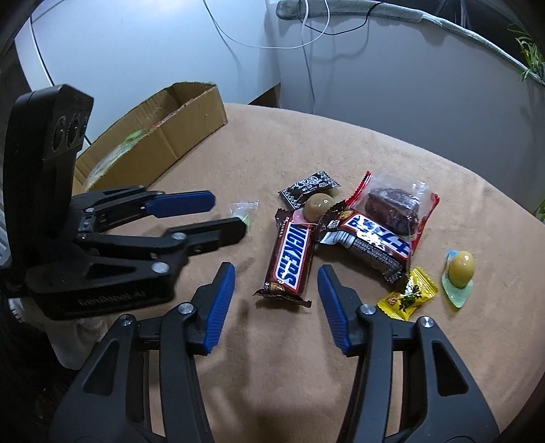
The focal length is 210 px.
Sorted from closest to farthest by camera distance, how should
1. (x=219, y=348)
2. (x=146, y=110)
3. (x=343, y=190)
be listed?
1. (x=219, y=348)
2. (x=343, y=190)
3. (x=146, y=110)

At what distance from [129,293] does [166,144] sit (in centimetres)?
21.3

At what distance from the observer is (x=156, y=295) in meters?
0.08

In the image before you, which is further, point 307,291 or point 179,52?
point 179,52

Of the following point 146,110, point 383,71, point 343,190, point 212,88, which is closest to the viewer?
point 343,190

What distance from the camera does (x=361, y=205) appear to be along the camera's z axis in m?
0.16

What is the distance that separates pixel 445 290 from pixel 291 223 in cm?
13.9

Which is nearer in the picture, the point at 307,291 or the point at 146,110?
the point at 307,291

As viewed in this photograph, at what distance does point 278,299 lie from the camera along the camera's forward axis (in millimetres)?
143

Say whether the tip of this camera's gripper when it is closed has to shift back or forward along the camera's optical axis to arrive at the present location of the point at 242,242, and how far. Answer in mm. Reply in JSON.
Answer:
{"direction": "forward", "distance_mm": 46}

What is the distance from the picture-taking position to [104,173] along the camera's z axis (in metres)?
0.17

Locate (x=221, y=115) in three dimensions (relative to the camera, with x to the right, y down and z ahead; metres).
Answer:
(-0.077, -0.146, 0.273)

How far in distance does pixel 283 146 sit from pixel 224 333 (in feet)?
0.66

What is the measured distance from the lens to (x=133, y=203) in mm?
137

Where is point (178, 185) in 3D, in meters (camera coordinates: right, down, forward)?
(-0.113, -0.035, 0.228)

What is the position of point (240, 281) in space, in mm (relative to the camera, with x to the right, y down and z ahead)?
(-26, 51, 155)

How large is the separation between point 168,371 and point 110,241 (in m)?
0.07

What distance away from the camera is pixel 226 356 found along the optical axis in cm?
12.2

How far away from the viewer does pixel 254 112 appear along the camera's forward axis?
0.961 feet

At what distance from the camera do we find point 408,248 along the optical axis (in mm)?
128

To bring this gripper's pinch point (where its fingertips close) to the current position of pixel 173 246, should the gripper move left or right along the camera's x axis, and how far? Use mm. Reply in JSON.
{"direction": "left", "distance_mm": 52}

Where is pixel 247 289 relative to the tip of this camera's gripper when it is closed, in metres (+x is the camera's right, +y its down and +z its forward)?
(-0.021, 0.019, 0.022)

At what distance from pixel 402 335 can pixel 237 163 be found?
0.22 meters

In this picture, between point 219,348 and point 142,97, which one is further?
point 142,97

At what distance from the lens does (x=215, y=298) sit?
0.08 m

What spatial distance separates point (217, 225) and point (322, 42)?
2.113ft

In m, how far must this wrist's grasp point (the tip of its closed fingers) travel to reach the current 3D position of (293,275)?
0.01
